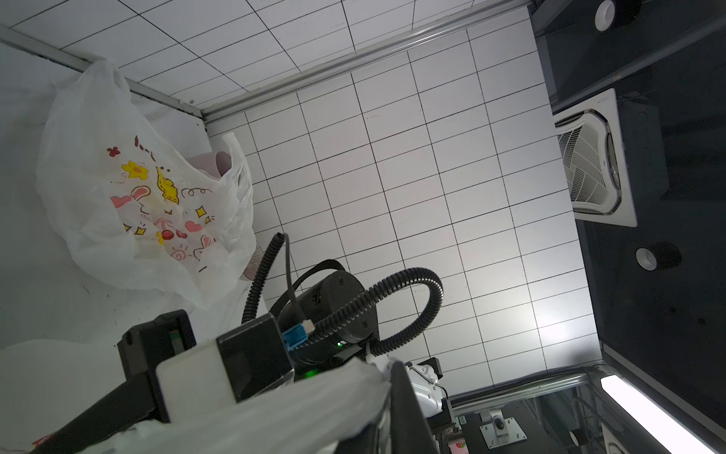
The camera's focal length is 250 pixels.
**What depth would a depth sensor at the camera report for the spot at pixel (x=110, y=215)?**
36.6 cm

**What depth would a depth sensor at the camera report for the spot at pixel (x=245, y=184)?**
62.4 cm

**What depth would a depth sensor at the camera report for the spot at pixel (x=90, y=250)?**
34.5 cm

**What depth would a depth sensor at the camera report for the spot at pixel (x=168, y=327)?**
15.5 cm

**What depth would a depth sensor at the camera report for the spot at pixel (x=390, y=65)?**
71.5 cm

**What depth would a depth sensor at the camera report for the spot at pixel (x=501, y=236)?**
74.7 cm

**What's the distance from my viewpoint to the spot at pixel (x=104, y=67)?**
44.5 cm

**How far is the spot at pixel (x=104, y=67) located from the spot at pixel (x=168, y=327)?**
55.2 cm

